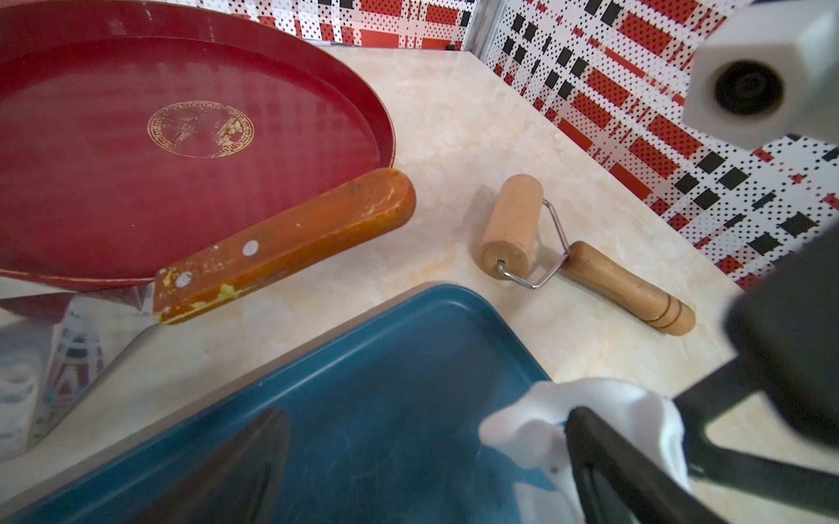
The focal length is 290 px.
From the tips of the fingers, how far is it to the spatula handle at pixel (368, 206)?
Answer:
~7.7 centimetres
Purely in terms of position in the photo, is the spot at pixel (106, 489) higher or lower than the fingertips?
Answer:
lower
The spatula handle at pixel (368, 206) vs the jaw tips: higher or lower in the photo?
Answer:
higher
